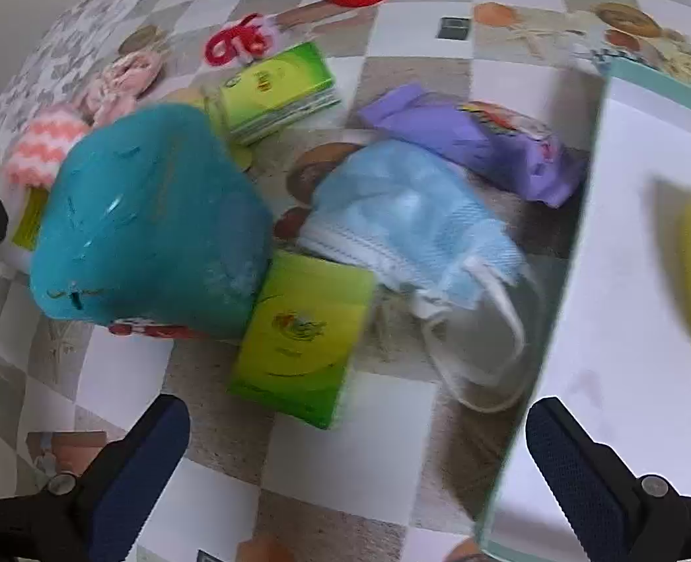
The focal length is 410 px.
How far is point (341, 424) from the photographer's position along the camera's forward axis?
16.3cm

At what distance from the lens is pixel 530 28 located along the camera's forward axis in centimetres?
20.4

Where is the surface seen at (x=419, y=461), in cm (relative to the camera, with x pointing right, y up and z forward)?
(3.0, -7.2, 15.0)

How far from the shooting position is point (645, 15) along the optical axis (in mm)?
187

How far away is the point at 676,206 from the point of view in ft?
0.49

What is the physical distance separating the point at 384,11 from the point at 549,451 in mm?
276

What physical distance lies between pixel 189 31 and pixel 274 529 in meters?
0.37

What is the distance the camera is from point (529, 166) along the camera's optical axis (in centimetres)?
13.8

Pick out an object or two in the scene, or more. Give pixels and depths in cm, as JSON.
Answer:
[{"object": "checked tablecloth", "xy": [431, 40], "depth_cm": 21.7}, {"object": "pale blue face mask", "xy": [413, 223], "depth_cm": 15.4}, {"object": "purple packet", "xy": [479, 144], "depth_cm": 15.9}, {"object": "green tissue pack", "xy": [304, 336], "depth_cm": 15.4}, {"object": "white tray", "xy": [598, 408], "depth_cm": 13.5}]

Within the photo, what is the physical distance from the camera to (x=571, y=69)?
18.8 cm

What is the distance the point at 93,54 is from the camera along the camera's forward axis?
1.115 ft

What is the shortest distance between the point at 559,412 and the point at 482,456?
0.07 meters

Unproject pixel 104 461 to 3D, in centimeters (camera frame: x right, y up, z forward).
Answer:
(-5.3, -3.9, 7.1)

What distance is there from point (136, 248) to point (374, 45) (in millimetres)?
199

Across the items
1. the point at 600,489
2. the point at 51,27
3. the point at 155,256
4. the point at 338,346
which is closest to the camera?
the point at 600,489

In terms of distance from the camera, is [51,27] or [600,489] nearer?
[600,489]

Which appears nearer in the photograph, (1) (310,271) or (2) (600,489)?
(2) (600,489)

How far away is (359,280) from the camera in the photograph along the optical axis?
15.8 centimetres
